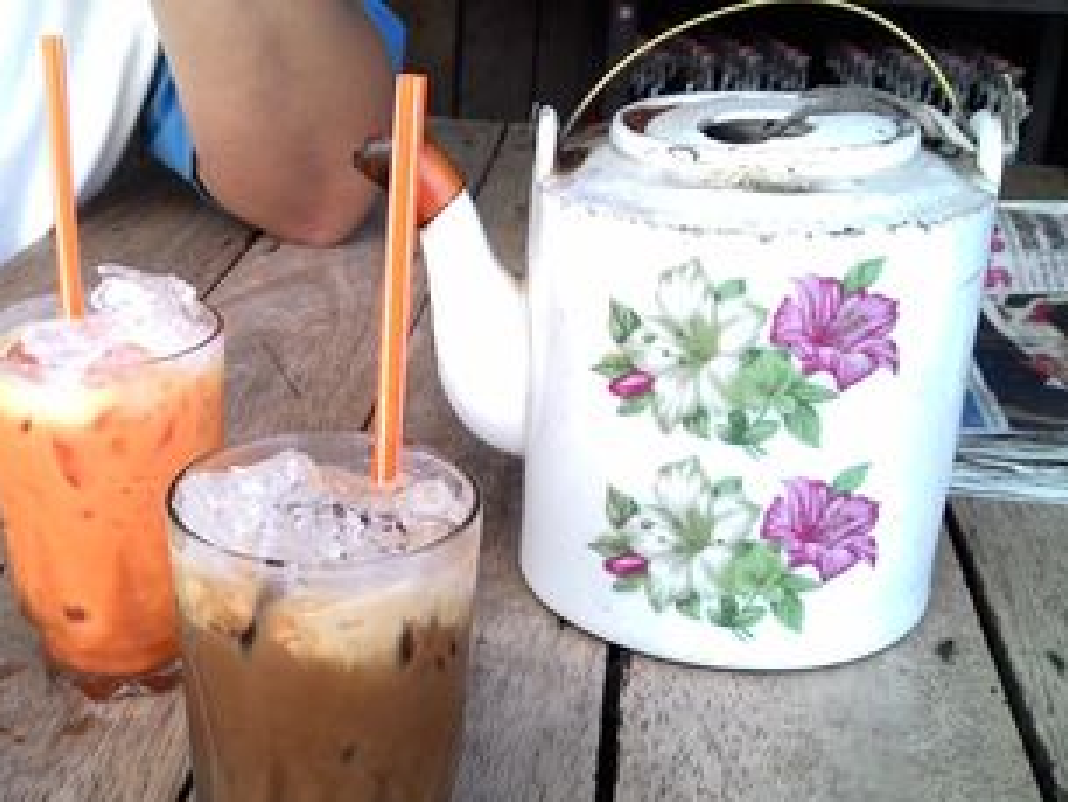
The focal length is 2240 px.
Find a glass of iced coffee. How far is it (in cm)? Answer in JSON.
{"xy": [323, 674], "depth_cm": 52.3}
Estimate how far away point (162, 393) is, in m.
0.615
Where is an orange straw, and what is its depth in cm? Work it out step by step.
Pixel: (397, 274)
Endpoints: (383, 485), (411, 75)
Size in the image = sqrt((411 - 383)^2 + (485 - 75)^2) = 411 px
Real size: about 9.9 cm
Depth = focal length * real size / size in the image = 2240 * 9.9 / 411 = 54.0 cm
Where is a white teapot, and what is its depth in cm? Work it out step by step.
Pixel: (730, 369)
Endpoints: (660, 656), (793, 96)
Size in the image = sqrt((793 - 660)^2 + (656 - 96)^2) = 576 px
Real size: about 16.0 cm
Depth = focal length * real size / size in the image = 2240 * 16.0 / 576 = 62.2 cm
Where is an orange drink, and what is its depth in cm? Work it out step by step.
Pixel: (99, 467)
Endpoints: (92, 695), (110, 271)
Size in the image = sqrt((110 - 92)^2 + (695 - 271)^2) = 424 px
Real size: about 11.8 cm
Depth = focal length * real size / size in the image = 2240 * 11.8 / 424 = 62.3 cm
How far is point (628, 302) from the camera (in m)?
0.617
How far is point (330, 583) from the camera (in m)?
0.513
